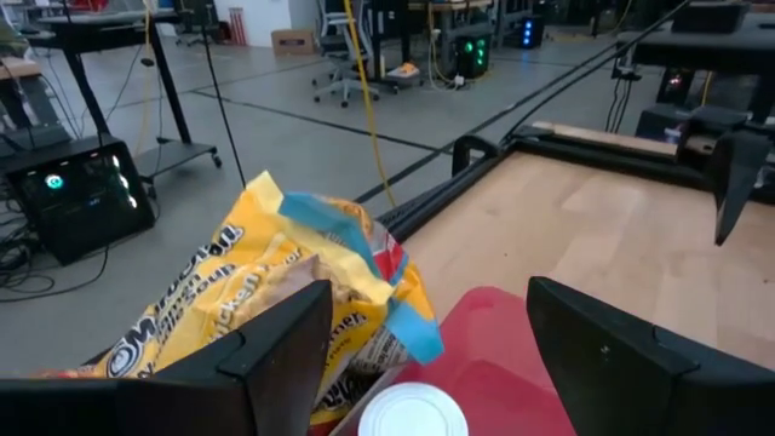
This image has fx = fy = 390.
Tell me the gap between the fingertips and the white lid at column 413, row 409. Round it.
0.08 metres
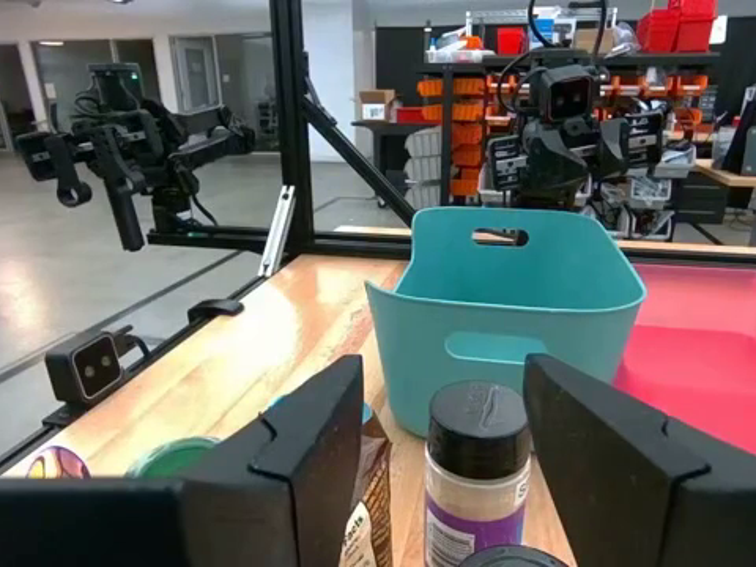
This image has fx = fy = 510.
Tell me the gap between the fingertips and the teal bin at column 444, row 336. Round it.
0.23 metres
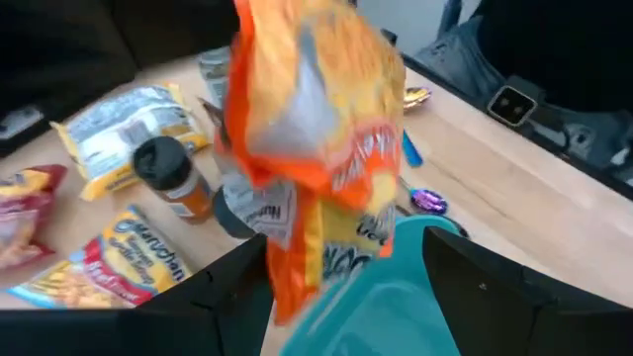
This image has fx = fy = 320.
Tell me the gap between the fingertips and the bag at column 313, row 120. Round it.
0.05 metres
